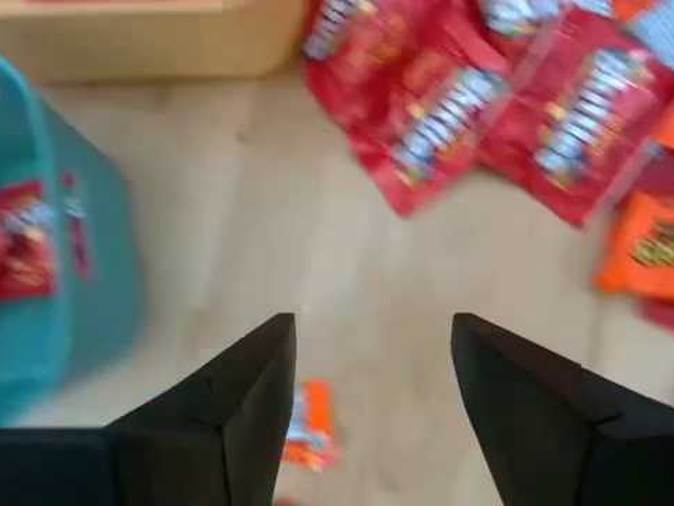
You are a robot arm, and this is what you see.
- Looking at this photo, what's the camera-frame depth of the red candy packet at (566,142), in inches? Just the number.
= 8.1
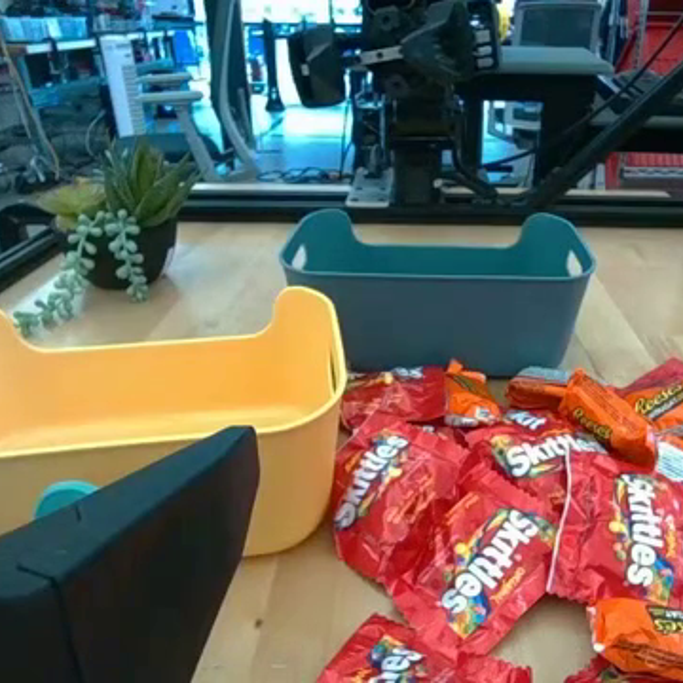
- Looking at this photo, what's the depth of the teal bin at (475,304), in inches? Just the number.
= 14.7
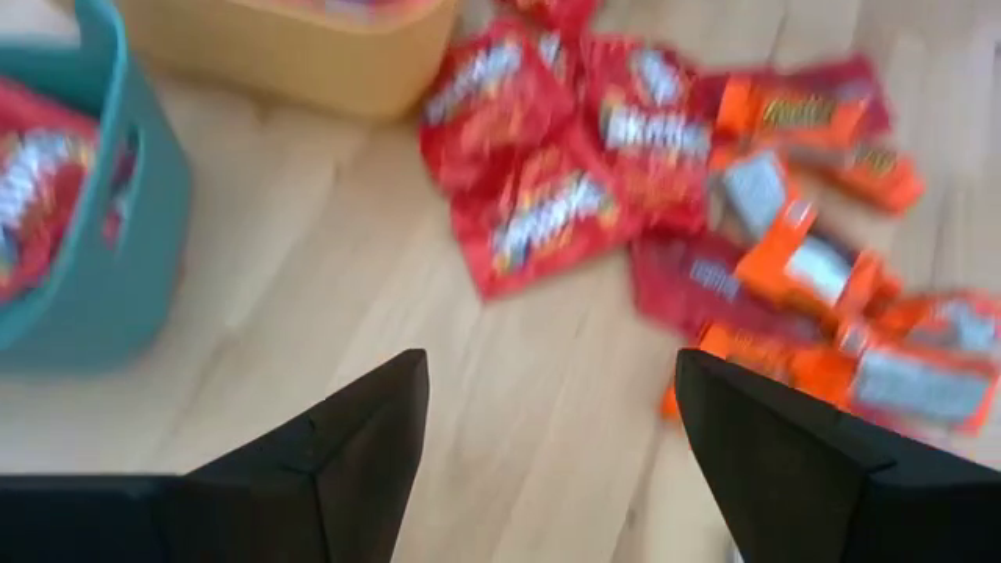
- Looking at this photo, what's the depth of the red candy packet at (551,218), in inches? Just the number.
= 9.6
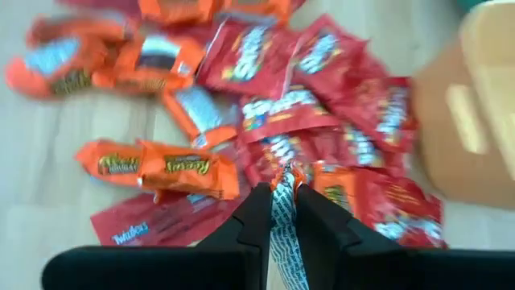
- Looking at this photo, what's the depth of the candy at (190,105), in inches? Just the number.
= 7.8
